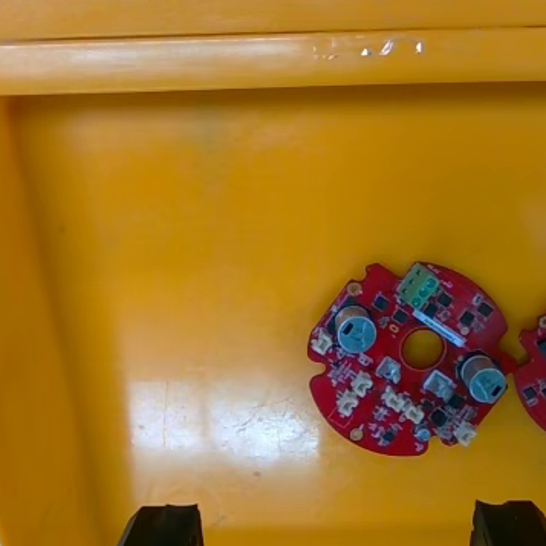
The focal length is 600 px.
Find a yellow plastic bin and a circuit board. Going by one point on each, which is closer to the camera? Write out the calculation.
Yellow plastic bin: pixel (517, 34), depth ≈ 17.2 cm
Circuit board: pixel (367, 387), depth ≈ 26.8 cm
Depths: 17.2 < 26.8
Closer: yellow plastic bin
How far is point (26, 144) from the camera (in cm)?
24.6
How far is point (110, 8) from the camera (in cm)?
16.9
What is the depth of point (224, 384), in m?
0.283
